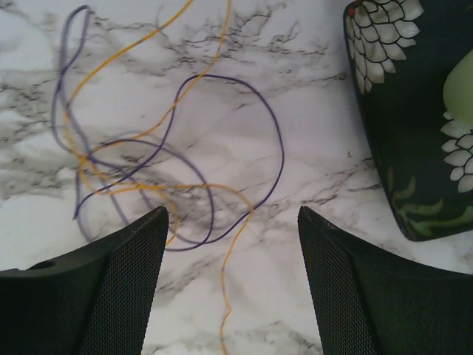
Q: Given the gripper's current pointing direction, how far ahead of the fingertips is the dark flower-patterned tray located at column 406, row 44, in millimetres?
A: 157 millimetres
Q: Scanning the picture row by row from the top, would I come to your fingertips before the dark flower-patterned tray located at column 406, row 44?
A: No
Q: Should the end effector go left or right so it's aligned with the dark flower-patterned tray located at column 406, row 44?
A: Right
